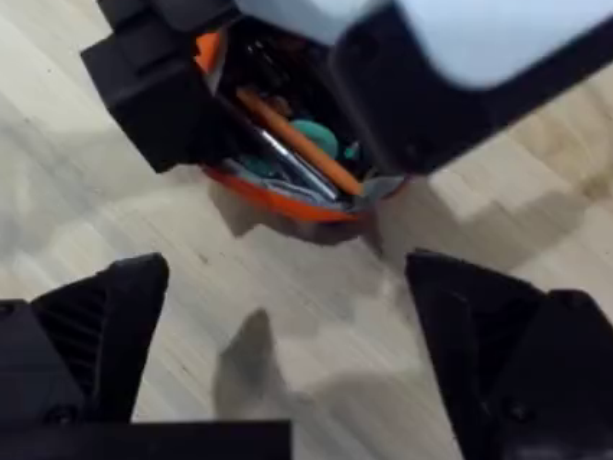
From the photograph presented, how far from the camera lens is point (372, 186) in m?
0.332

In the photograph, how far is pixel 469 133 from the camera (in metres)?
0.089

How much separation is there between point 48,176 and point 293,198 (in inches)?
8.23

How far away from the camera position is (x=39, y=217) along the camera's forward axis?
38.7cm

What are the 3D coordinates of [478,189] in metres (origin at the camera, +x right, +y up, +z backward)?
(0.119, 0.028, -0.374)

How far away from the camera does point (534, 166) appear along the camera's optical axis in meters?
0.375

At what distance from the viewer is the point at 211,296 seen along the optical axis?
36.9 centimetres

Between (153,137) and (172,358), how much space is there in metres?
0.184

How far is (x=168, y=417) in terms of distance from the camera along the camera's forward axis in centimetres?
35.4

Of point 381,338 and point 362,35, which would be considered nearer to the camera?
point 362,35

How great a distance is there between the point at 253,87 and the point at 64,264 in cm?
18.8

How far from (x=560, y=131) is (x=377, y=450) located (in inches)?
9.95

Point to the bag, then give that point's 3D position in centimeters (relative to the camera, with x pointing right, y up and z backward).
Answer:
(299,204), at (-0.4, 1.5, -30.5)

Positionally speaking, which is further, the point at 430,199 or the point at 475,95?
the point at 430,199

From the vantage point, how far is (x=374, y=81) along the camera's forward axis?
88mm

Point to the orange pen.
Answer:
(299, 139)

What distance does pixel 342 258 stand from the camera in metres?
0.369

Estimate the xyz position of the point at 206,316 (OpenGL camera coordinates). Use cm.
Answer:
(-7.0, -6.0, -36.6)
